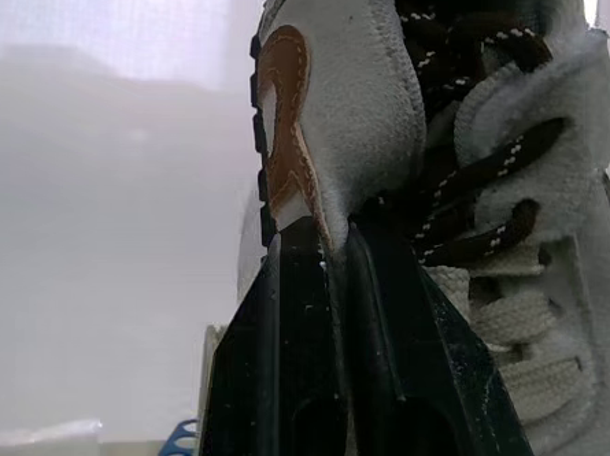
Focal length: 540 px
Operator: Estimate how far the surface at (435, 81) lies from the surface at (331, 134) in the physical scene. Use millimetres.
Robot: about 21 mm
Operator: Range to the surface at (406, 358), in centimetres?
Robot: about 7 cm
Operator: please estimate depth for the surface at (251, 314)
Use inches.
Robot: about 3 in
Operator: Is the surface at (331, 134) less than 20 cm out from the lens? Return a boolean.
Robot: true
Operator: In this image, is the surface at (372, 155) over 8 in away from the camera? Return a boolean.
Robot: false
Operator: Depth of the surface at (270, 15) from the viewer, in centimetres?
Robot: about 11 cm
